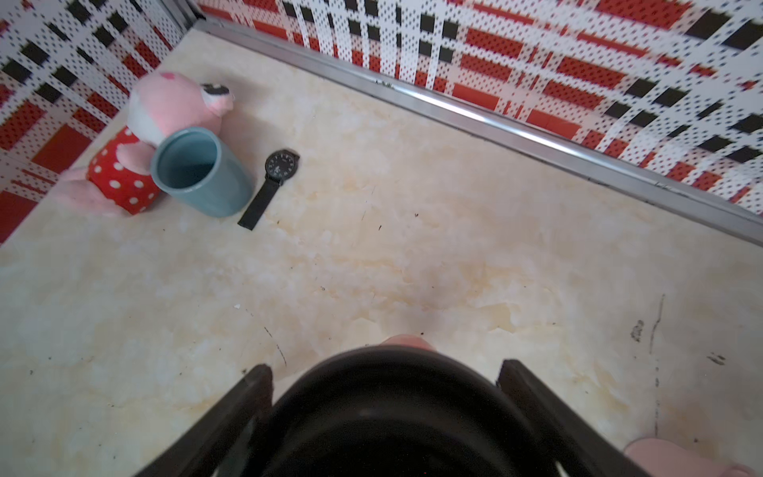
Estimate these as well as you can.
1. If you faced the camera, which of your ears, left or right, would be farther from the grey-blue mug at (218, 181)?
left
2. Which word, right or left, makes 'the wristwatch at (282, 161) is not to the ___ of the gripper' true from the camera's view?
right
